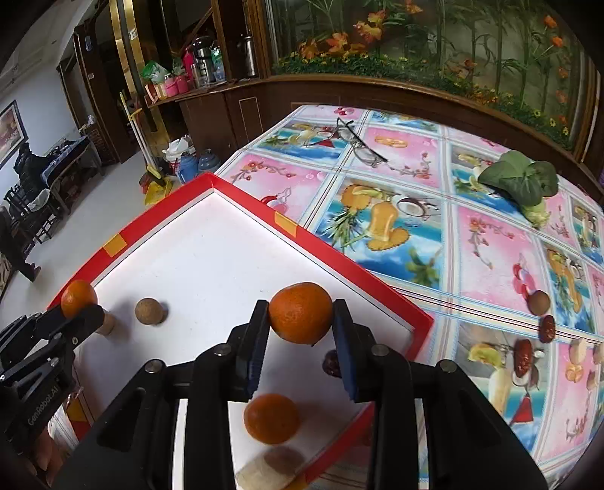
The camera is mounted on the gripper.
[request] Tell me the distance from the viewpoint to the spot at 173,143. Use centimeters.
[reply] Roughly 143 centimeters
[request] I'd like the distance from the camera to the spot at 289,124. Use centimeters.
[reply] Roughly 37 centimeters
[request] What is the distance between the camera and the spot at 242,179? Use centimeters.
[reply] Roughly 27 centimeters
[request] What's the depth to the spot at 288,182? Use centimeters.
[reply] Roughly 26 centimeters
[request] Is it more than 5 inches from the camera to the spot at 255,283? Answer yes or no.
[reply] Yes
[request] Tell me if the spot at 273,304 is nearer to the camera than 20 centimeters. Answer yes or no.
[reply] Yes
